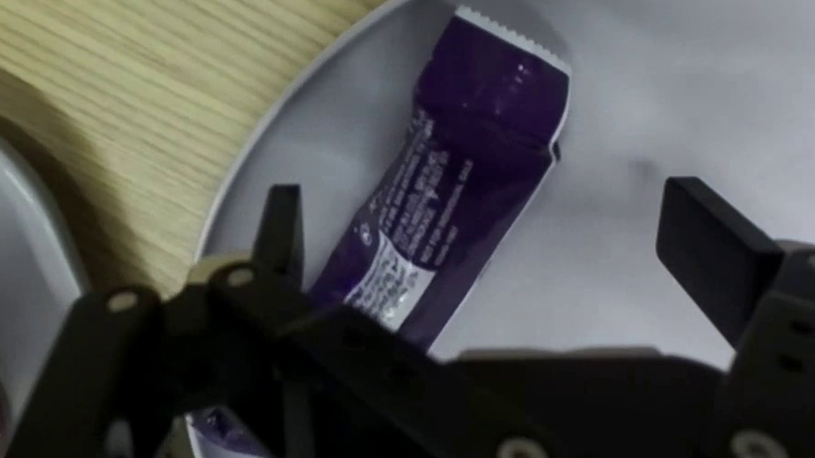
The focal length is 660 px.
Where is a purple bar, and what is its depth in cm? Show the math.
Position in the image: (446, 195)
Endpoints: (396, 157), (515, 219)
Apparent size = √((515 - 396)² + (219 - 157)²) = 134 px
Physical size ≈ 3.3 cm
Distance = focal length × physical size / apparent size = 660 × 3.3 / 134 = 16.3 cm
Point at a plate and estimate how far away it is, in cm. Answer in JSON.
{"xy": [725, 57], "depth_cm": 16.5}
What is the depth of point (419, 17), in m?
0.164
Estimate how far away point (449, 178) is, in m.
0.152
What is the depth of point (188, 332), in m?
0.107
